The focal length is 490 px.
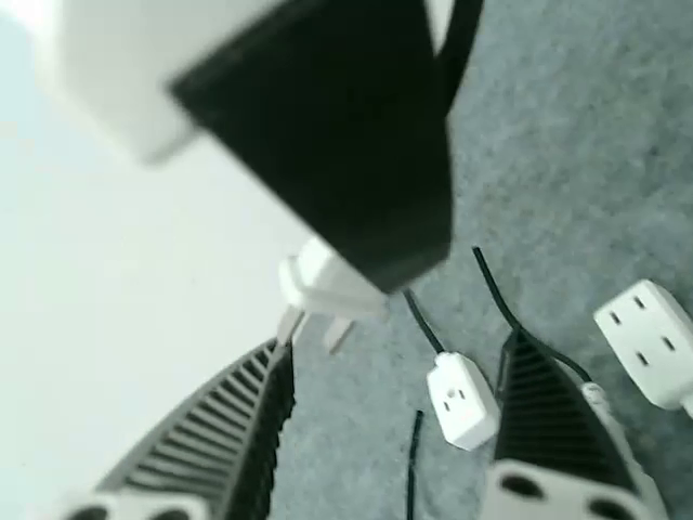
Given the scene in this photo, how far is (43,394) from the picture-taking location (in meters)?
0.44

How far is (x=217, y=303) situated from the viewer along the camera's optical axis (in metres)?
0.49

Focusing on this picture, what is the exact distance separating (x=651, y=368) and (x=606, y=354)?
3.6 cm

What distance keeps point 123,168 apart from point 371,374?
28.3 cm

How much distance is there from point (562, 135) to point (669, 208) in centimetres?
10.7

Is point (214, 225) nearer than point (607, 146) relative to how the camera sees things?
No

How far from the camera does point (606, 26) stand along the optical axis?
0.34 m

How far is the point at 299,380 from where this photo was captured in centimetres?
48.0

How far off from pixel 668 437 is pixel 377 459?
0.614 feet

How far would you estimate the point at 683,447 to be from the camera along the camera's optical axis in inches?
7.53

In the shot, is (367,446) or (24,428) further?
(24,428)

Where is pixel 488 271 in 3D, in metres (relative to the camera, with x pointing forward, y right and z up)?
(0.315, 0.093, -0.007)

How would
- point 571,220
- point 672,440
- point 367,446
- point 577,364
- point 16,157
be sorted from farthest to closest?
point 16,157
point 367,446
point 571,220
point 577,364
point 672,440

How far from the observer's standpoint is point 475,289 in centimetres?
33.2

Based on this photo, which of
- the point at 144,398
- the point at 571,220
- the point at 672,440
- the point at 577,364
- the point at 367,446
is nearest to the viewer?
the point at 672,440

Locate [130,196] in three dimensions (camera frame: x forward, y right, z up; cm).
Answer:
(44.3, -19.3, 5.8)

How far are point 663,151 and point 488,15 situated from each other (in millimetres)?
317

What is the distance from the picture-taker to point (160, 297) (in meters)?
0.47

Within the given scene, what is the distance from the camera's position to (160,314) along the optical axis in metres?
0.47

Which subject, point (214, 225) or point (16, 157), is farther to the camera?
point (214, 225)

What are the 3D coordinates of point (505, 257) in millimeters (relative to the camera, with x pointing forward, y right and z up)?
(323, 106, 3)

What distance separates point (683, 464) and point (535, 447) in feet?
0.49

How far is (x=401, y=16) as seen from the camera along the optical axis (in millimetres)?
44
